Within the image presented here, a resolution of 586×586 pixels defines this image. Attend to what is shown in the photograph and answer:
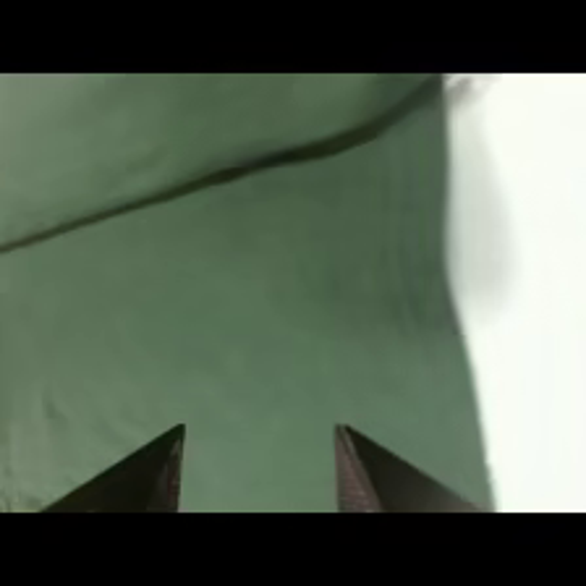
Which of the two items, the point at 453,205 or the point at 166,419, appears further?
the point at 166,419

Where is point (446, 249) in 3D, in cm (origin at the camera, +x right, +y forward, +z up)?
(6.3, 19.6, 2.5)

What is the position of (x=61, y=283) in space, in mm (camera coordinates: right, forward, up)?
(-106, 329, 23)

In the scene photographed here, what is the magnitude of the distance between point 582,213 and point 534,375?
0.172 ft

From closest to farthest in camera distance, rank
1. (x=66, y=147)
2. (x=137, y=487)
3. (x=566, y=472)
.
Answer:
(x=137, y=487) < (x=566, y=472) < (x=66, y=147)

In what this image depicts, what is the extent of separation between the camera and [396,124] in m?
0.193

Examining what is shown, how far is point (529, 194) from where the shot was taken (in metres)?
0.176

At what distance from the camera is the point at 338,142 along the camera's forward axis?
206 mm

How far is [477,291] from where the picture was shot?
194 millimetres

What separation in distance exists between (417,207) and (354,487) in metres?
0.093

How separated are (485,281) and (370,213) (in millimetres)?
45

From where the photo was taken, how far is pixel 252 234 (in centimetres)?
24.2

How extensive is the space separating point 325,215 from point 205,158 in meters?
0.058

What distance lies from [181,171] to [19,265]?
14.2 centimetres

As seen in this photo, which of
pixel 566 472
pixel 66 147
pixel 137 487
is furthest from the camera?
pixel 66 147

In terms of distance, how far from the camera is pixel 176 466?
0.180m

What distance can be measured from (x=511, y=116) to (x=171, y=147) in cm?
13.3

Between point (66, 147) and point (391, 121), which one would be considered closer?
point (391, 121)

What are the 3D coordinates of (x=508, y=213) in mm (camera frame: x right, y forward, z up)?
(77, 181, 34)

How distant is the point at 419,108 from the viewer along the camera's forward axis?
0.613 feet

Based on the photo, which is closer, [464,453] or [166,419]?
[464,453]

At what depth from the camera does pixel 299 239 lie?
0.230 metres

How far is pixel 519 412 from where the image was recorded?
19.9 cm
